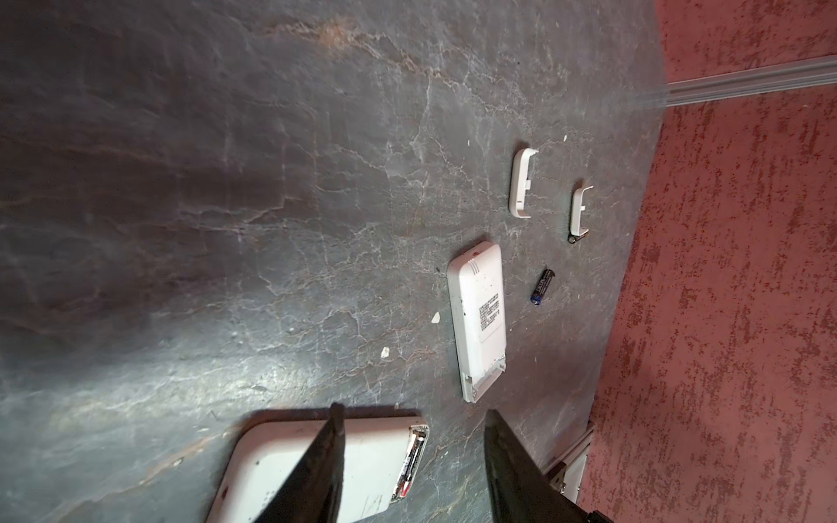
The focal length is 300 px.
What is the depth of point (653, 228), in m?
0.666
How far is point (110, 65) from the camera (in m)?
0.090
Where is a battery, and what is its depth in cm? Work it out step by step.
Location: (547, 275)
Edges: (534, 303), (550, 269)
Size in pixels = √((550 − 534)² + (303 − 269)²) = 38 px
True size ≈ 4.2 cm
Depth = focal length × true size ÷ size in pixels = 300 × 4.2 ÷ 38 = 33.2 cm
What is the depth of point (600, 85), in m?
0.360
